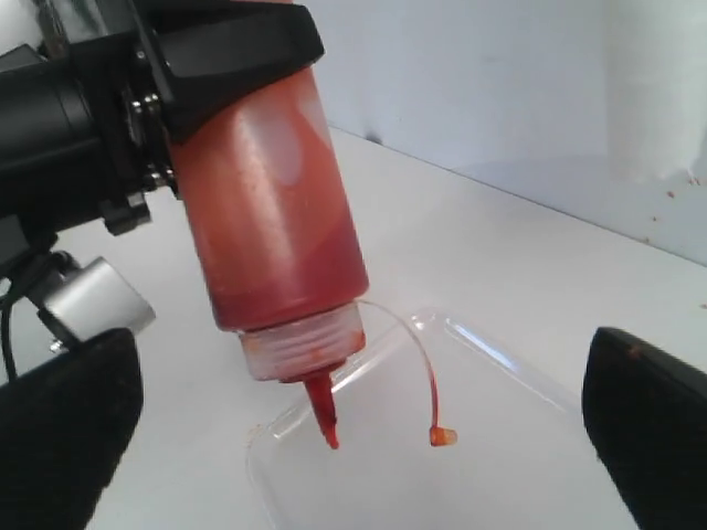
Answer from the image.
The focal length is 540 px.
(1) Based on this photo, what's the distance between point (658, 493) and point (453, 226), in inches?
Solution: approximately 18.1 inches
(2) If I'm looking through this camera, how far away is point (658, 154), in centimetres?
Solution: approximately 37.0 centimetres
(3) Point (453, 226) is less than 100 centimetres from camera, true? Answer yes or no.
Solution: yes
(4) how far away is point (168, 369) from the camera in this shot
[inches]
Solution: approximately 21.2 inches
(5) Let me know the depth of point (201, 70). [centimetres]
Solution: approximately 18.6 centimetres
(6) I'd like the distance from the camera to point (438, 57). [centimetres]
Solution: approximately 51.5 centimetres
